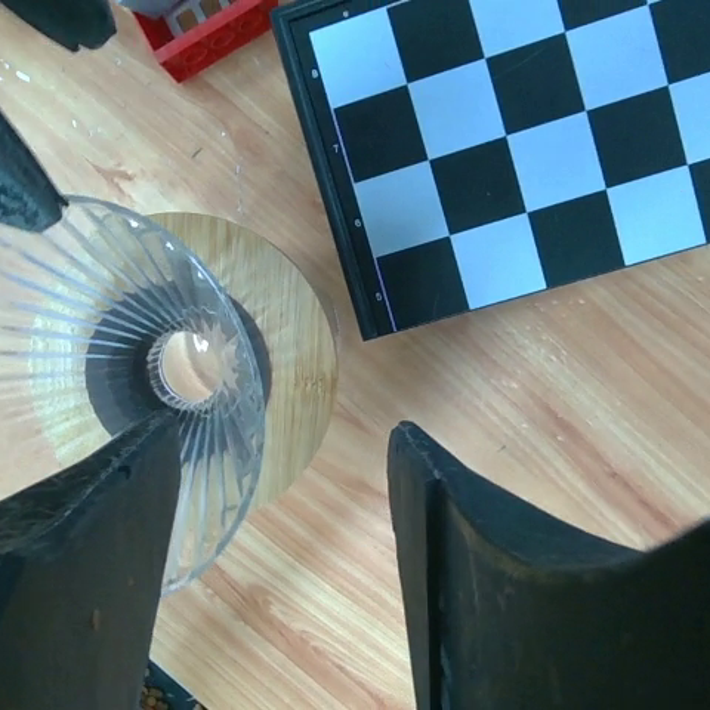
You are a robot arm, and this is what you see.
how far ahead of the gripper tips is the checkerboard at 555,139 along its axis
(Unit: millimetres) 171 millimetres
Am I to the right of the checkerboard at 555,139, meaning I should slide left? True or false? False
